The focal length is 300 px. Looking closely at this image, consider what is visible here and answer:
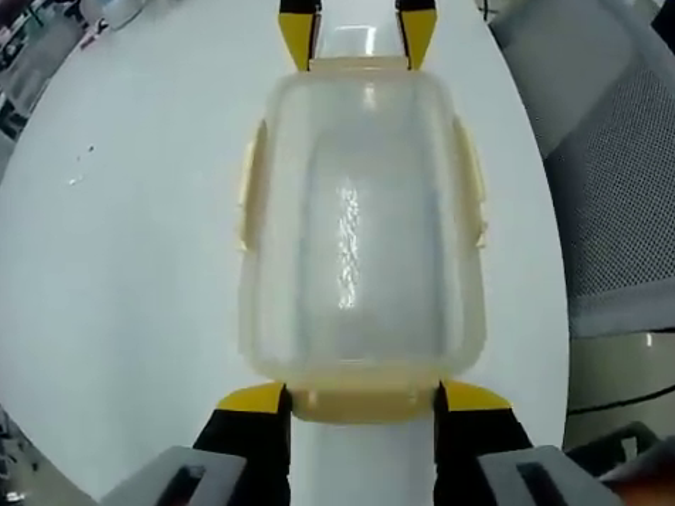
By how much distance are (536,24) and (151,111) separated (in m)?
0.53

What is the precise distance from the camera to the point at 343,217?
211 mm

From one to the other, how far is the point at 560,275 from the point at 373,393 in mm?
210

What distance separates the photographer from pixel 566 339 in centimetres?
19.5

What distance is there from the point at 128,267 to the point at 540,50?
0.55 meters

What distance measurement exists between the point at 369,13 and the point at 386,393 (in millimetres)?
449

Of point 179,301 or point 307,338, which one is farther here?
point 179,301

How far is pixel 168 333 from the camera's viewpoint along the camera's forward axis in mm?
239

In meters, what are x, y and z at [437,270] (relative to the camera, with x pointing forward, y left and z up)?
(0.203, -0.070, -0.012)

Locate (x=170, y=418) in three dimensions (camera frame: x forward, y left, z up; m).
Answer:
(0.218, 0.161, -0.154)

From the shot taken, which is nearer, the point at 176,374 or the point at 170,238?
the point at 176,374

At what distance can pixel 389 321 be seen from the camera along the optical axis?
198mm

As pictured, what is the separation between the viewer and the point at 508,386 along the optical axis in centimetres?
19.4

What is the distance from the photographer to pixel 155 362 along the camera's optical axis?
0.23 metres

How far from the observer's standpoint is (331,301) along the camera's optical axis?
0.668 ft

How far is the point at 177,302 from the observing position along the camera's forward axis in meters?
0.24

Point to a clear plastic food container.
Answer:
(359, 234)

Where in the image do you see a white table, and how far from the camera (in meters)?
(128, 227), 0.275 meters

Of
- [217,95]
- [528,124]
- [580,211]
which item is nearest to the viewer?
[580,211]
